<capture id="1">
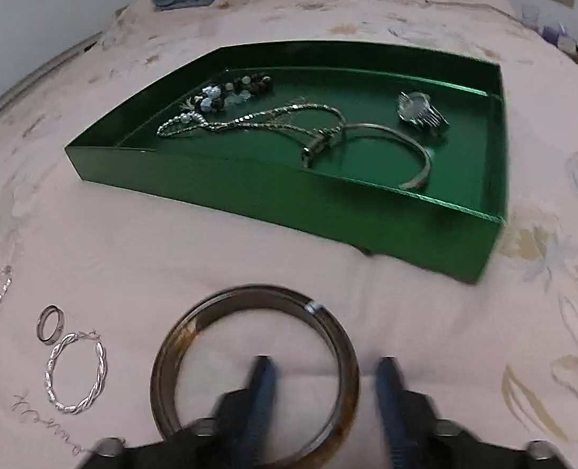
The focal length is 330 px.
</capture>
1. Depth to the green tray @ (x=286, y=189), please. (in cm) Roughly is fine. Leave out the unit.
14
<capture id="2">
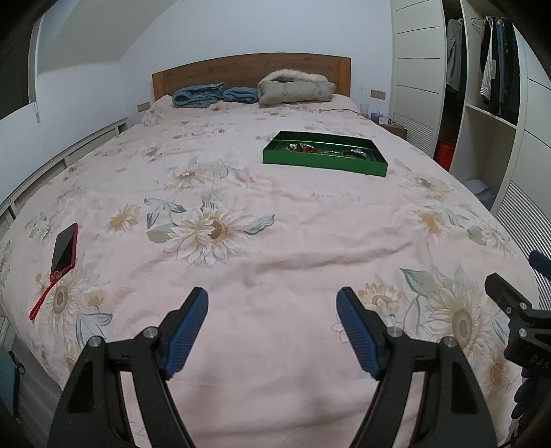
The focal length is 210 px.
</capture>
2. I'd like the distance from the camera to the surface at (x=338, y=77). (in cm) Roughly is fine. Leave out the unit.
147
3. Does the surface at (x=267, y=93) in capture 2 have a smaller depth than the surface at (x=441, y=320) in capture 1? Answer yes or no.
No
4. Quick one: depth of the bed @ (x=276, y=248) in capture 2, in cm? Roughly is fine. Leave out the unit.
27
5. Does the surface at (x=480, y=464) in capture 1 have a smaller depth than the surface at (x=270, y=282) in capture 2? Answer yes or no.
Yes
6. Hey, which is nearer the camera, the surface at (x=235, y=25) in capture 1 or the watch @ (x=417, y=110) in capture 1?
watch @ (x=417, y=110) in capture 1
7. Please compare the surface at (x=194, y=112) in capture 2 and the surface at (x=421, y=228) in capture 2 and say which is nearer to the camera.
surface at (x=421, y=228) in capture 2
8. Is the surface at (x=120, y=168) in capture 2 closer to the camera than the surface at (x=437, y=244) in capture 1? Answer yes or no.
No
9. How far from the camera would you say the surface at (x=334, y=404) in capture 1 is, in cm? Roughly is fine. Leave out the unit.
9
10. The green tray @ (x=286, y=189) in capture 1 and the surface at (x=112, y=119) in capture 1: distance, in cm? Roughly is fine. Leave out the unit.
22
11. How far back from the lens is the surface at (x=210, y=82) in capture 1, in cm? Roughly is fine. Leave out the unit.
34
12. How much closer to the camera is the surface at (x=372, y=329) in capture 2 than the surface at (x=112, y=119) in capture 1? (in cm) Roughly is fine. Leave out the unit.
18
